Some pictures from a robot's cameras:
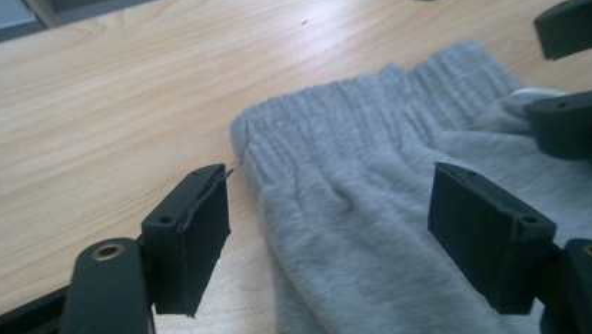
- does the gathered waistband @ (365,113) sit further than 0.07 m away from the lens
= Yes
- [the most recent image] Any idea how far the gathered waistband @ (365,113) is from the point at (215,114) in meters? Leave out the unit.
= 0.095
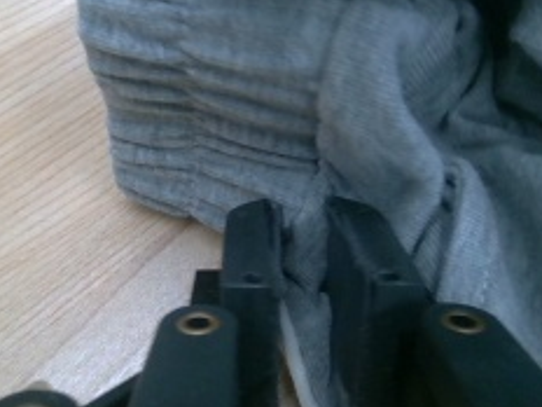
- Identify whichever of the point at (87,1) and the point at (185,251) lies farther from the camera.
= point at (185,251)
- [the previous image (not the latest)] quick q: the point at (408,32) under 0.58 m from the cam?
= Yes
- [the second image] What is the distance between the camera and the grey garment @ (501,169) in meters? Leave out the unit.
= 0.097
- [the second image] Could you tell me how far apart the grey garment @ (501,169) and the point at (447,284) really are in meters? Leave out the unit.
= 0.026
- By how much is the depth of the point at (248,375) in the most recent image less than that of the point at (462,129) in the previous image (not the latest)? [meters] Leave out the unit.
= 0.066
